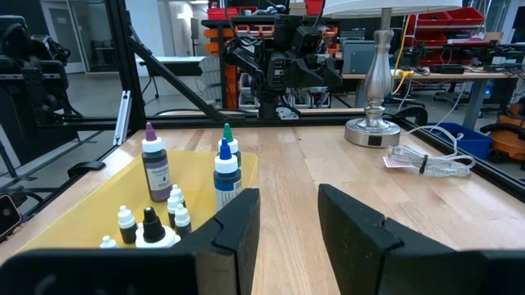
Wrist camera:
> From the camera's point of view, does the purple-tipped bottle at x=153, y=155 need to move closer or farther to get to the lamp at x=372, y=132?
farther
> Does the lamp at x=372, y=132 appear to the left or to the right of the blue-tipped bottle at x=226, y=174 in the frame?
right
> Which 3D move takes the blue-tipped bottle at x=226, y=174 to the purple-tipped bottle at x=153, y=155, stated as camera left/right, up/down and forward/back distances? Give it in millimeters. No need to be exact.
116 millimeters to the left, 18 millimeters up, 94 millimeters forward
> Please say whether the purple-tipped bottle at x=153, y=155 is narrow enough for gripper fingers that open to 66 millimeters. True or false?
true
